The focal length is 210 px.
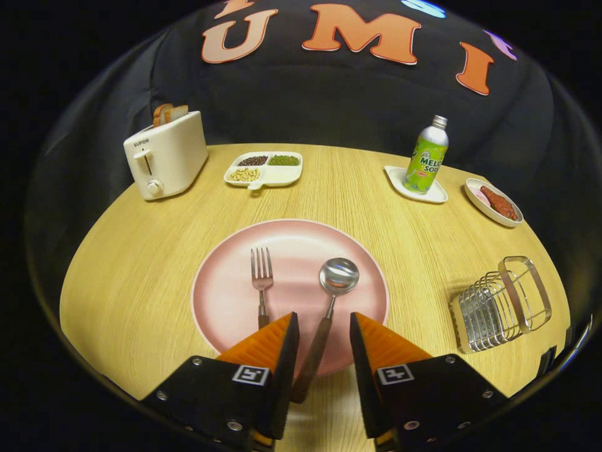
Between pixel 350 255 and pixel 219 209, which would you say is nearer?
pixel 350 255

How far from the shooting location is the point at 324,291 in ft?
0.659

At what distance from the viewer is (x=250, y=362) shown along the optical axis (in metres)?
0.079

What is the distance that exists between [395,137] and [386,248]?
1.666 feet

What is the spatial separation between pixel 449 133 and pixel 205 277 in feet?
2.574

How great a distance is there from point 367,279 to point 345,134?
1.822 ft

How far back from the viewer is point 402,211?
0.318 metres

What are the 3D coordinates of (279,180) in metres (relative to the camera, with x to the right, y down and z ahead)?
(-0.038, -0.092, 0.355)

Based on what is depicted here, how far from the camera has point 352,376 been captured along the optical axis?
13.1cm

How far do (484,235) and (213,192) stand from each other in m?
0.515

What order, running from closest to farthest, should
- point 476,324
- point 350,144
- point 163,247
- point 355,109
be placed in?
point 476,324 < point 163,247 < point 355,109 < point 350,144

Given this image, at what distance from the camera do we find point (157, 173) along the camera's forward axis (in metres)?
0.285

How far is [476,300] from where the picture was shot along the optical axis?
0.155 m

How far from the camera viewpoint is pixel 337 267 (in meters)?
0.202

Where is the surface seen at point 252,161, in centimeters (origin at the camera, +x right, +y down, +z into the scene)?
(-10.7, -15.8, 41.5)

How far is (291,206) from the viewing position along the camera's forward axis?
31.9 centimetres

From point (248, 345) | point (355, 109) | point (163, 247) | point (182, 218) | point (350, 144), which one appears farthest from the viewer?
point (350, 144)

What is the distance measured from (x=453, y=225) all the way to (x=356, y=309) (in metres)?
0.263

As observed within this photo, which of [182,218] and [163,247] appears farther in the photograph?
[182,218]

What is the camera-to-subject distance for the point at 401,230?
0.927ft

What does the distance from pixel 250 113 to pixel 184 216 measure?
487mm

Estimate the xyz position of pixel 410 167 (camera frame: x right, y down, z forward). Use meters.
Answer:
(0.208, -0.134, 0.343)

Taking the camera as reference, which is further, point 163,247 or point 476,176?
point 476,176
